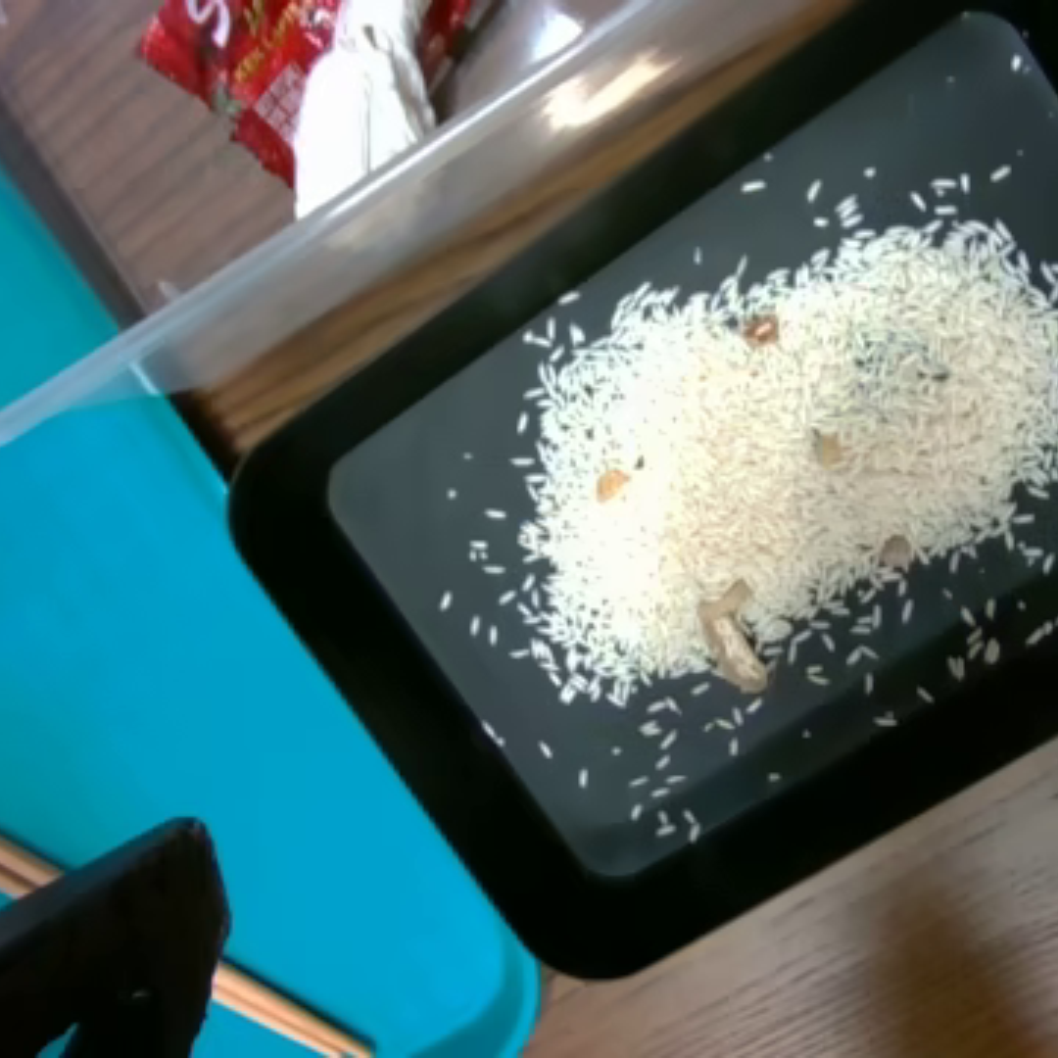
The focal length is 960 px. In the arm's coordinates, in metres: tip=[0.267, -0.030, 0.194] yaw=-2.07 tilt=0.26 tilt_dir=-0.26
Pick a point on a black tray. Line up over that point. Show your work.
Black tray: at (927, 92)
Where the gripper would land: (719, 524)
Error right in the image: about 0.058 m
Error up in the image: about 0.125 m
Image right, in the arm's axes = (cos(yaw), sin(yaw)) = (cos(-2.07), sin(-2.07)) = (-0.479, -0.878)
Image up, in the arm's axes = (-sin(yaw), cos(yaw)) = (0.878, -0.479)
Move = error right * image right + error up * image up = 0.058 * (-0.479, -0.878) + 0.125 * (0.878, -0.479) = (0.082, -0.111) m
New position = tip + move = (0.267, -0.030) + (0.082, -0.111) = (0.349, -0.141) m
Length of the move = sqrt(0.082^2 + (-0.111)^2) = 0.138 m
Lined up to begin with (within 0.02 m)? 0.138 >= 0.02, so no
